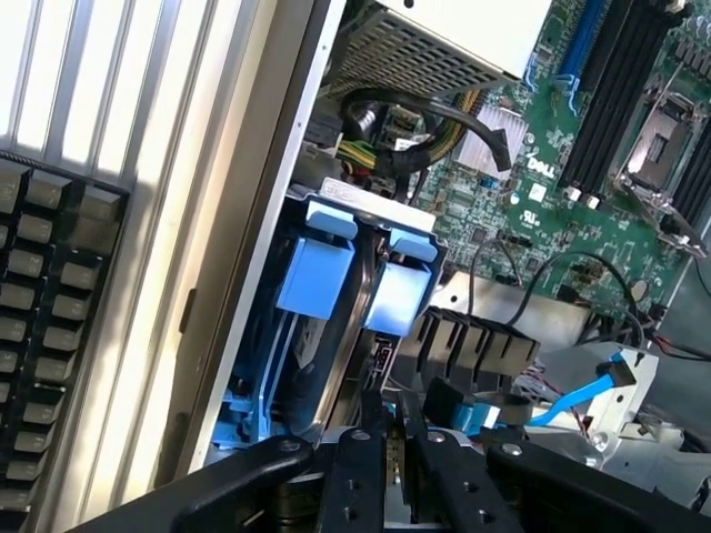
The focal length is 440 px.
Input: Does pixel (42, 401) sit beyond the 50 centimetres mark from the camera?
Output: No
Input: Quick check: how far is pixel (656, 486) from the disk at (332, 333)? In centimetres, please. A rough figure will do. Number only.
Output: 32
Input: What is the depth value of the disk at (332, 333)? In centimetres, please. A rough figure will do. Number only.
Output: 18
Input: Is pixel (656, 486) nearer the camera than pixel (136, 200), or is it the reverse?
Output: pixel (136, 200)
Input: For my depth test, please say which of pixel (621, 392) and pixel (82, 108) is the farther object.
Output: pixel (621, 392)
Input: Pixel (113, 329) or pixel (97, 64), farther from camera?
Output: pixel (113, 329)
